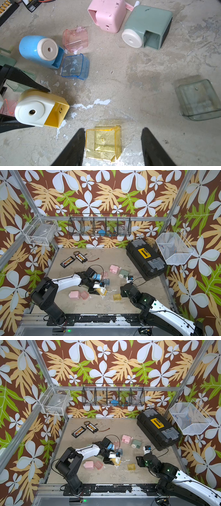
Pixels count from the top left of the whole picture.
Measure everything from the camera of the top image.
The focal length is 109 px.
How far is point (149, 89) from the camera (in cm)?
22.4
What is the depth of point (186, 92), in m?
0.181
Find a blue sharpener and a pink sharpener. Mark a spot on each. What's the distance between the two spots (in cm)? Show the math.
Blue sharpener: at (33, 50), depth: about 23.8 cm
Pink sharpener: at (107, 12), depth: about 24.2 cm
Gap in the image plane: about 18.0 cm
Depth gap = 24.2 - 23.8 = 0.4 cm
Total distance = sqrt(gap in the image plane^2 + depth gap^2) = sqrt(18.0^2 + 0.4^2) = 18.0 cm
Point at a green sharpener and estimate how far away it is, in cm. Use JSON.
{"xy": [147, 25], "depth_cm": 20.1}
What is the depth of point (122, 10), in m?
0.261
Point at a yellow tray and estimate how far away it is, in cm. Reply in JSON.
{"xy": [103, 143], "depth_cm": 21.9}
